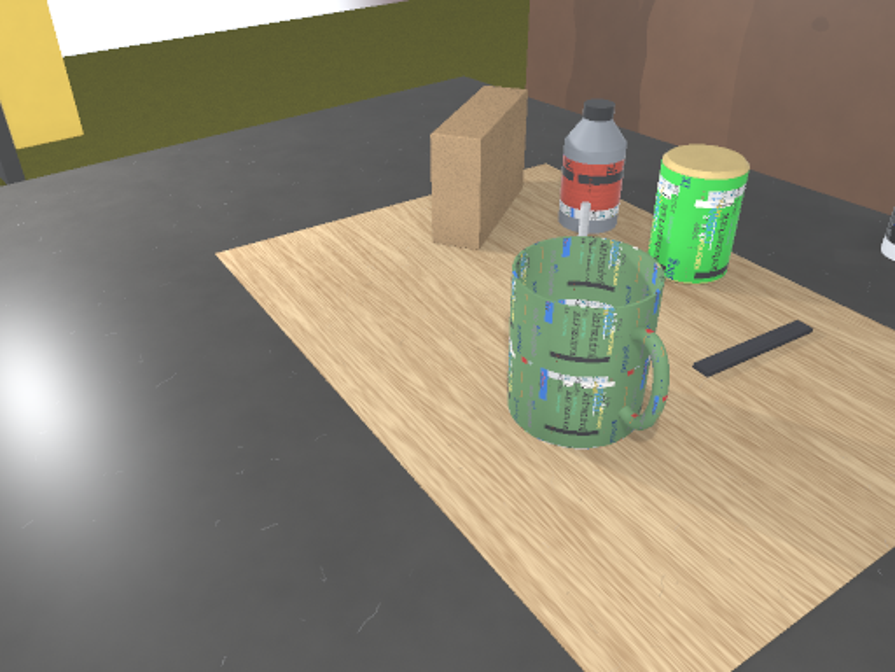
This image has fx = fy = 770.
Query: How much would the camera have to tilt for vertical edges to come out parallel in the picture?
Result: 34°
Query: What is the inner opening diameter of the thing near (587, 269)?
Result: 9.5 centimeters
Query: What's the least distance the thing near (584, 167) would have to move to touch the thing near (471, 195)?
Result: 5.7 centimeters
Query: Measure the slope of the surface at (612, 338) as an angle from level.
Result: 90°
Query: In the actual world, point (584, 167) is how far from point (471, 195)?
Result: 11.9 centimeters
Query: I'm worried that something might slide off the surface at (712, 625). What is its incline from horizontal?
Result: 0°
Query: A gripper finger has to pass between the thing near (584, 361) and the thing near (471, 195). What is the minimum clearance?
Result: 20.2 centimeters
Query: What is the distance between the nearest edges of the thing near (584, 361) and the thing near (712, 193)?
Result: 15.9 centimeters
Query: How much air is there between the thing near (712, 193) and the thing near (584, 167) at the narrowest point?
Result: 6.3 centimeters
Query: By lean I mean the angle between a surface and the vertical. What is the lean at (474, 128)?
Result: 89°
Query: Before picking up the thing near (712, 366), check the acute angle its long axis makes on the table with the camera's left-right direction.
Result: 31°
